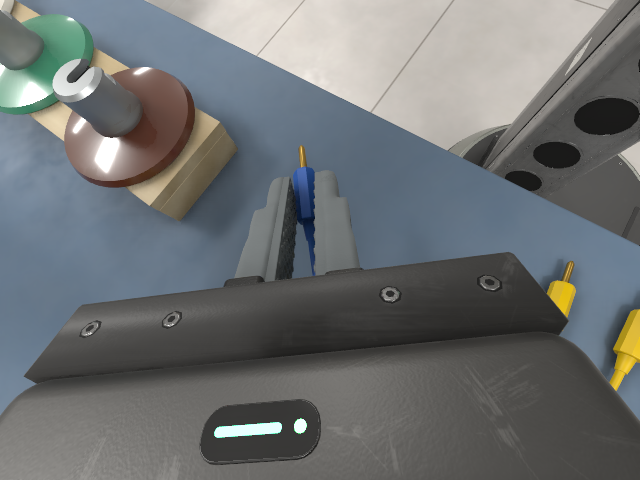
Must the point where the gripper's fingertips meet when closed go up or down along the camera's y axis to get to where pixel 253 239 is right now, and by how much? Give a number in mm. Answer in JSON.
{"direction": "down", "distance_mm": 27}

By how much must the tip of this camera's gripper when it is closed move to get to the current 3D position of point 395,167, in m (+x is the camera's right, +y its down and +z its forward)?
(0.068, -0.031, 0.071)

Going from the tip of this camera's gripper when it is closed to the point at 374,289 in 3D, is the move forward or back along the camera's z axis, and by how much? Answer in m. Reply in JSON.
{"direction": "back", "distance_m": 0.088}

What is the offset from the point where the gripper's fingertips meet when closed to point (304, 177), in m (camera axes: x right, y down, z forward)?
(-0.001, -0.006, -0.003)

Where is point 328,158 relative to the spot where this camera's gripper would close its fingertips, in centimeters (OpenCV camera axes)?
(1.5, -4.1, 8.0)

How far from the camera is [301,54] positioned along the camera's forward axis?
1233 mm

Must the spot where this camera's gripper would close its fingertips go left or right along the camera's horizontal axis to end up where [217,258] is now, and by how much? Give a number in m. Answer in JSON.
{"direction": "left", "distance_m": 0.073}

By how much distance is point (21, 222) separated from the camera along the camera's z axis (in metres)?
0.25

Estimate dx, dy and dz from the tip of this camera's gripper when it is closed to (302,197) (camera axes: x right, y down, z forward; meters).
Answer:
(-0.002, 0.005, -0.005)

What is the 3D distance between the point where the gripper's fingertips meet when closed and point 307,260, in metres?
0.07

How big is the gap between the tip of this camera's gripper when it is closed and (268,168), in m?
0.10

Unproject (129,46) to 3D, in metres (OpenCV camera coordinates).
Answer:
(-0.200, -0.203, 0.291)

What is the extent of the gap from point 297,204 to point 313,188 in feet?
0.04

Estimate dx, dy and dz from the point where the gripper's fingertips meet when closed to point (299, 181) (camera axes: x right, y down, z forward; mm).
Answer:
(-3, -4, -3)

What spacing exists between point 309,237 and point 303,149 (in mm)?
53

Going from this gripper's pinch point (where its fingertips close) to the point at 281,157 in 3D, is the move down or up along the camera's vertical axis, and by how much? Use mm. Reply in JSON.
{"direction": "up", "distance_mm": 43}

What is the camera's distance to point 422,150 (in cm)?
22.3

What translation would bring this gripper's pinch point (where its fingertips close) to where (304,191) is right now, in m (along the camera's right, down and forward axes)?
(-0.001, 0.001, -0.005)

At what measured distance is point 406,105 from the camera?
3.631 feet
